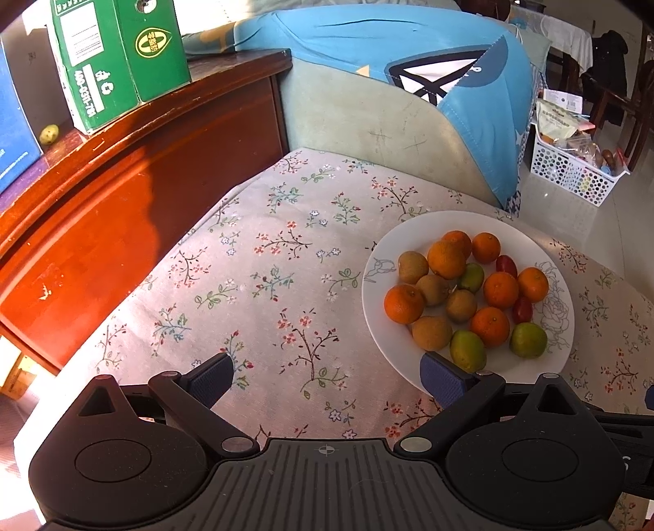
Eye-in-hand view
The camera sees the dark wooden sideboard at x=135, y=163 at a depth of 24 centimeters.
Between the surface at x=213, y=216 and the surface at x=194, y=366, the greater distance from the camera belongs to the surface at x=213, y=216.
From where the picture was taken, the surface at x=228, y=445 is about 6 centimeters away.
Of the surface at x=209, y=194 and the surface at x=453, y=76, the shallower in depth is the surface at x=453, y=76.
